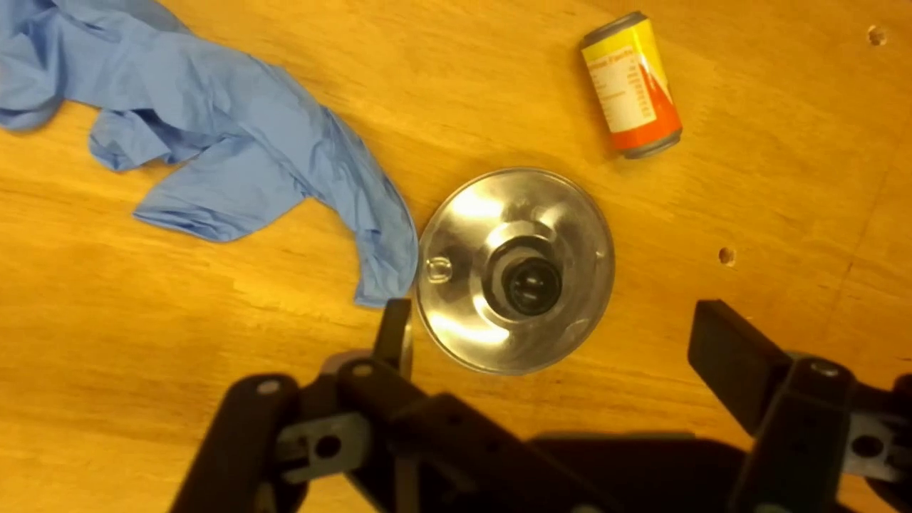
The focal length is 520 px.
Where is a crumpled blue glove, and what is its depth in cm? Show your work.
Position in the image: (264, 129)
Opposite edges: (160, 226), (252, 56)
Span in the image = sqrt((252 - 160)^2 + (226 - 56)^2) = 193 px
Real span: about 7.4 cm
Depth = focal length * real span / span in the image = 520 * 7.4 / 193 = 19.9 cm
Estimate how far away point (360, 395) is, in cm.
10.6
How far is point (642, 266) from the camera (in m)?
0.259
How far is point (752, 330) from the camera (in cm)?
13.4
